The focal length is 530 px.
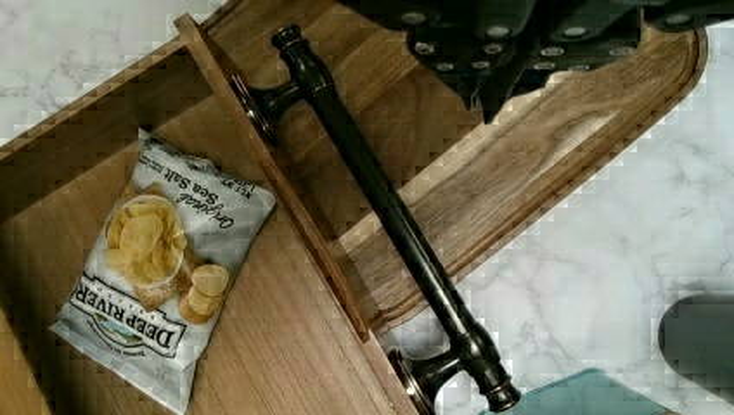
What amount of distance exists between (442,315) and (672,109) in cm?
26.3

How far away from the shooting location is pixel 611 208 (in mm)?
442

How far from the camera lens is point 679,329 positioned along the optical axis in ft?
1.32

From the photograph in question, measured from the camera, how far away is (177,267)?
391 millimetres

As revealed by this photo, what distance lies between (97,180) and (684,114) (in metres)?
0.49

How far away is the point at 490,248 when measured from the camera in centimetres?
43.7

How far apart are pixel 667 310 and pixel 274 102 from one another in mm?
351

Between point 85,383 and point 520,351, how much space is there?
353 mm

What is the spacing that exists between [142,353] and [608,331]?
36.4cm

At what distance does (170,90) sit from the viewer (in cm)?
41.3

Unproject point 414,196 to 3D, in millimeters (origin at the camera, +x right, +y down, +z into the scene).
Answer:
(33, -5, 445)

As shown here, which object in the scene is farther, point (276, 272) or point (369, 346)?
point (276, 272)

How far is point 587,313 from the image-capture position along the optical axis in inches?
17.21

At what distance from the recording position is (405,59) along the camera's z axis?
45.6 centimetres

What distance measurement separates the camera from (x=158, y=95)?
41.1cm

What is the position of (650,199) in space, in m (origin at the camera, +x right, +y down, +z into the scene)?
(0.226, -0.002, 0.440)

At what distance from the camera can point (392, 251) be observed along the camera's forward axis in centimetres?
44.1

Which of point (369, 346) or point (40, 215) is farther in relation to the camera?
point (40, 215)

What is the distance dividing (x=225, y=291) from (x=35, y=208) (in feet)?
0.61

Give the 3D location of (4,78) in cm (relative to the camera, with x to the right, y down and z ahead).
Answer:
(-34.1, -11.4, 49.0)
